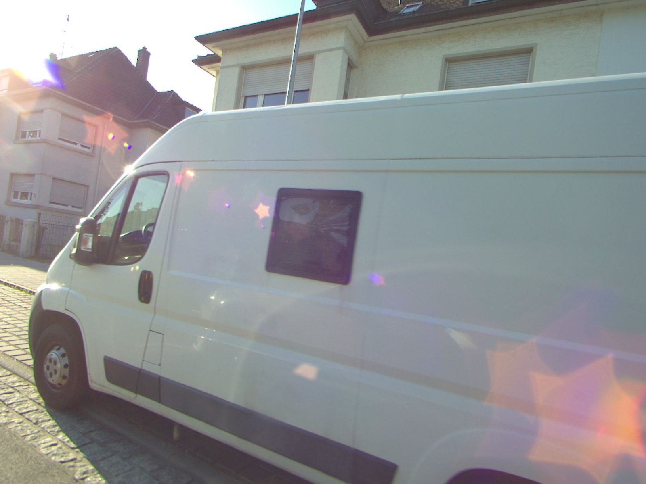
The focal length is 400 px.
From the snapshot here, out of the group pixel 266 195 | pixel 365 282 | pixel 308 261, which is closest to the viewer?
pixel 365 282

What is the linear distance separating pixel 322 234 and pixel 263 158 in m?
0.61

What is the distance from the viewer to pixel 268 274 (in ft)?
7.50

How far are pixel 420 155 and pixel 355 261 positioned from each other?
603 millimetres

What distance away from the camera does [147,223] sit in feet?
8.91

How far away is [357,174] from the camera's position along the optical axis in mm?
2164

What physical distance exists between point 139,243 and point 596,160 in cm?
268

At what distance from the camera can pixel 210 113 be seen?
273 centimetres

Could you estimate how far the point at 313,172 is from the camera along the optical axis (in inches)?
89.9

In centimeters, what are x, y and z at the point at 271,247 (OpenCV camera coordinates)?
(-30, 3, 229)

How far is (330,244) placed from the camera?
2.19m

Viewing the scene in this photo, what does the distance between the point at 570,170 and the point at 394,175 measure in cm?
75

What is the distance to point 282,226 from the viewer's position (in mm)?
2291

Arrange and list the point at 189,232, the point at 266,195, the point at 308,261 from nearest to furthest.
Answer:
the point at 308,261, the point at 266,195, the point at 189,232

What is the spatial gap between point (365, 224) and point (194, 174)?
129cm

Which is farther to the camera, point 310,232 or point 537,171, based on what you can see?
point 310,232

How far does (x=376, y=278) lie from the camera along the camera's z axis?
204cm

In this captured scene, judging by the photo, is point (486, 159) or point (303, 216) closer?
point (486, 159)

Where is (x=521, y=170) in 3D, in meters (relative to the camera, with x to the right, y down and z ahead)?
(0.87, -0.30, 1.81)

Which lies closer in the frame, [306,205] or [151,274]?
[306,205]

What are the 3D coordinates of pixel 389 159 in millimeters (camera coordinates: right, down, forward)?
(336, -406, 2076)

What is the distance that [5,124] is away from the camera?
20.1m

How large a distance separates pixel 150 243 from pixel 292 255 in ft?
3.69
